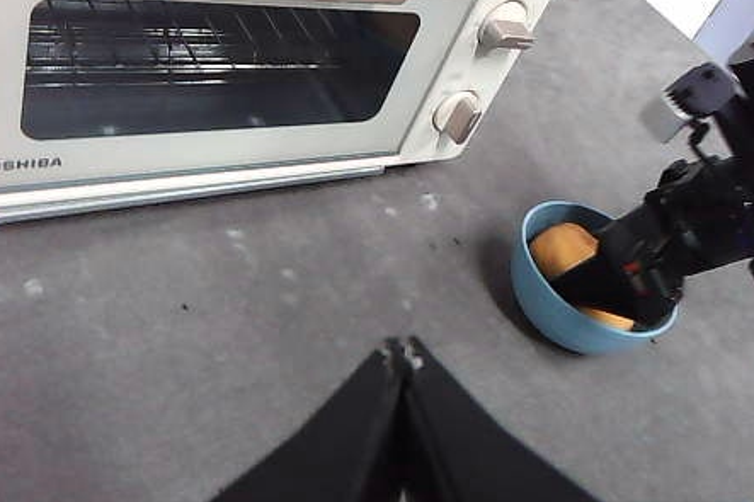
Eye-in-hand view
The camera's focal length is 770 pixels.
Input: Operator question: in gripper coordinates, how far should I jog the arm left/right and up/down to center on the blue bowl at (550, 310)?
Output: Right: 0.10 metres, then down: 0.17 metres.
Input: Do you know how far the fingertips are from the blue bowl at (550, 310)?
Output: 0.40 metres.
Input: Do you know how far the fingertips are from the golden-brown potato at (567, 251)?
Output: 0.43 metres.
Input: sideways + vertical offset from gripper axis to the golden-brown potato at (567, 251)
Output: Right: 0.11 metres, then down: 0.14 metres.
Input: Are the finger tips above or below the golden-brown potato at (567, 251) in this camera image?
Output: Below.
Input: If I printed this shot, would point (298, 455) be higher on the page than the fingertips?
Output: No.
